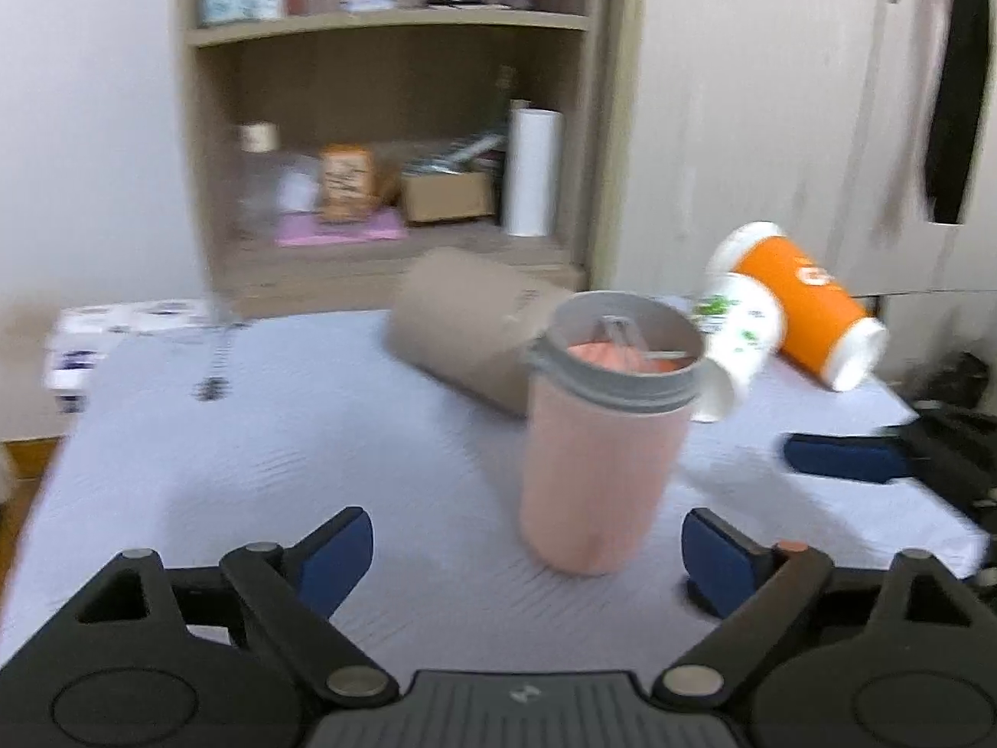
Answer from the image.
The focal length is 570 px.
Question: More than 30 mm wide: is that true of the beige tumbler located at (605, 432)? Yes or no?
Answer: yes

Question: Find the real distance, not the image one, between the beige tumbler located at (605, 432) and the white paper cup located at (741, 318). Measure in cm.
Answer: approx. 19.1 cm

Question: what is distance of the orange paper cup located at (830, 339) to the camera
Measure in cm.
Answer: approx. 36.5 cm

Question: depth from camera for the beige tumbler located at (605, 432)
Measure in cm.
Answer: approx. 18.7 cm

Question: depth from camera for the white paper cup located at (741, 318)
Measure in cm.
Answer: approx. 33.3 cm

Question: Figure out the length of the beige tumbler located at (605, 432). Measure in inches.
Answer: approx. 4.6 in

